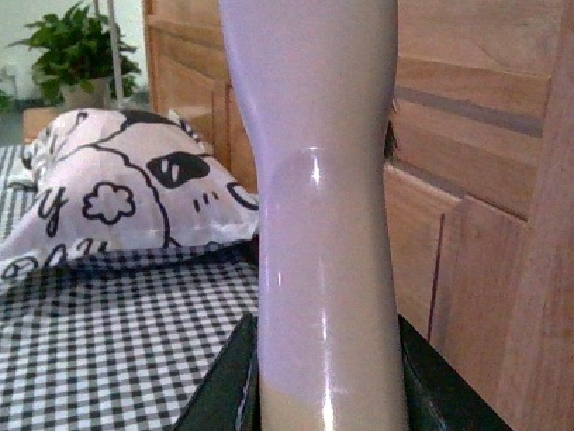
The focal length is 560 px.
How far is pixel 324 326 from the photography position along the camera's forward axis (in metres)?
0.084

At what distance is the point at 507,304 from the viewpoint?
385mm

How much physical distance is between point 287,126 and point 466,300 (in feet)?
1.200

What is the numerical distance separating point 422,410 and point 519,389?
13.74 inches

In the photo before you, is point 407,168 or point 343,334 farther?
point 407,168

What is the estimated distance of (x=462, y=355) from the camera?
442mm

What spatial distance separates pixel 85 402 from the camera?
1.843 ft

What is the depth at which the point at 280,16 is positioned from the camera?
103 millimetres

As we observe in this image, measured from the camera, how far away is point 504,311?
0.389 m

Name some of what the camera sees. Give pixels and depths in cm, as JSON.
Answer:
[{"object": "brush handle", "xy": [310, 78], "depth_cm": 10.0}]

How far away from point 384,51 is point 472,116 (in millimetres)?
318

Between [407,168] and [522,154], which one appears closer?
[522,154]

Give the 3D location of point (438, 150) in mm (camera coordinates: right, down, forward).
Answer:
(118, -51, 442)

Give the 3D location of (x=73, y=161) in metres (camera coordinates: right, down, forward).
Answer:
(-0.325, -0.083, 0.844)

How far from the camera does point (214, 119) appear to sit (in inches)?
41.82

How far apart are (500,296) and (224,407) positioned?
35.6 cm

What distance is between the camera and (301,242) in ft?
0.297

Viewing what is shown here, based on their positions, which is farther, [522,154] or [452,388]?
[522,154]
